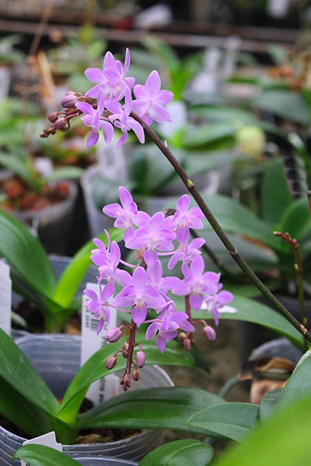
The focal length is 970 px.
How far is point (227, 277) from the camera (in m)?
0.916
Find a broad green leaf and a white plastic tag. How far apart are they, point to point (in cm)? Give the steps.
Broad green leaf: pixel (151, 409), depth ~ 68.7 cm
White plastic tag: pixel (93, 346), depth ~ 74.4 cm
Difference in the image plane ~ 5.8 cm
Depth difference = 74.4 - 68.7 = 5.7 cm
Total distance = sqrt(difference in the image plane**2 + depth difference**2) = sqrt(5.8**2 + 5.7**2) = 8.1 cm
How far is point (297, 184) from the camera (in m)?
0.960
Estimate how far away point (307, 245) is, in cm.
93.0
